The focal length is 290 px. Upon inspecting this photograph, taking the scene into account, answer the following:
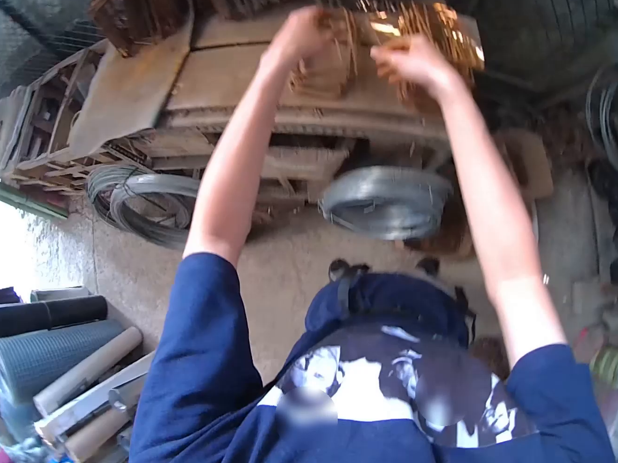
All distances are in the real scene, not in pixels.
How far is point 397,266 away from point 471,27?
1.220 m

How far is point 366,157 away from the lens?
0.786 metres

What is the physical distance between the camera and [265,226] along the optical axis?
1540mm

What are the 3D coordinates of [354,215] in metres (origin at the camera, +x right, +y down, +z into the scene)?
(0.151, -0.053, 0.941)

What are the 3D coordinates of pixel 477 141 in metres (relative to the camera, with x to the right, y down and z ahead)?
(0.179, -0.100, 0.261)

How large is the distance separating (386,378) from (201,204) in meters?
0.245

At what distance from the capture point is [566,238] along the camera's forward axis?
1.344 meters

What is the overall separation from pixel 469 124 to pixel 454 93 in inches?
1.56

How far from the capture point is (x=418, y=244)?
138.8cm

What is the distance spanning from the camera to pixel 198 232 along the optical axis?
28.7cm

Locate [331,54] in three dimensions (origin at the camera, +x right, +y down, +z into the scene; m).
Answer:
(0.031, -0.328, 0.460)

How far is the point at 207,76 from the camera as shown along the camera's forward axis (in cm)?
52.3

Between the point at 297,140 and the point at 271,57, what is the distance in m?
0.528

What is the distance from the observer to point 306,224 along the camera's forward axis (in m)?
1.511

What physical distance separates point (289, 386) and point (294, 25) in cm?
40.0

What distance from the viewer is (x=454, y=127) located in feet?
0.924

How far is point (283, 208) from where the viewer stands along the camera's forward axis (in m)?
1.518

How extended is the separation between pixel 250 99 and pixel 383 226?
0.736m
